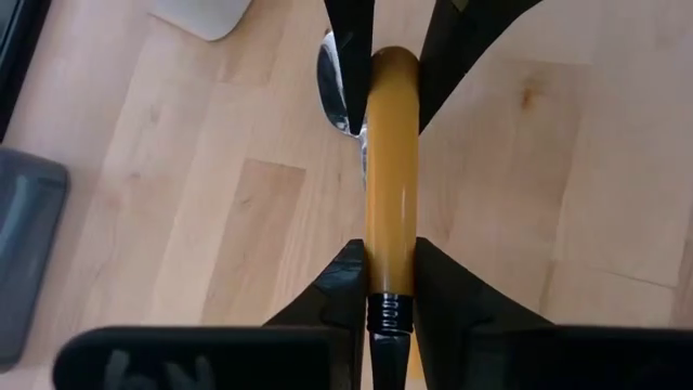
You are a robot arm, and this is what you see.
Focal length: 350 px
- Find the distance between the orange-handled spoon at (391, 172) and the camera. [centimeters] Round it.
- The orange-handled spoon at (391, 172) appears at a camera distance of 10cm.
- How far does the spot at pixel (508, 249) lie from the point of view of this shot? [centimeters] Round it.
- The distance from the camera to the spot at pixel (508, 249) is 17cm.
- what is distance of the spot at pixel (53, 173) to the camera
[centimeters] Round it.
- In this image, the depth of the spot at pixel (53, 173) is roughly 29cm.
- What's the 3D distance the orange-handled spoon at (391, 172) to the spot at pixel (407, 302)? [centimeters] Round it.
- Straight-line distance, the orange-handled spoon at (391, 172) to the spot at pixel (407, 302): 4cm.
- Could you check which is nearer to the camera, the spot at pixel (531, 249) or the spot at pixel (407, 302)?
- Of the spot at pixel (531, 249) and the spot at pixel (407, 302), the one in front from the camera's view is the spot at pixel (407, 302).
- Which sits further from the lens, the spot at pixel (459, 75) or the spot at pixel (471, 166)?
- Measured from the camera, the farther of the spot at pixel (471, 166) and the spot at pixel (459, 75) is the spot at pixel (471, 166).
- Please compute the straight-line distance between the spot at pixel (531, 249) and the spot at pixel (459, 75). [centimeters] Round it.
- Measured point to point, the spot at pixel (531, 249) and the spot at pixel (459, 75) are 9cm apart.
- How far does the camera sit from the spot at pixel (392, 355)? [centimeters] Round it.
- Measured from the camera, the spot at pixel (392, 355) is 8cm away.
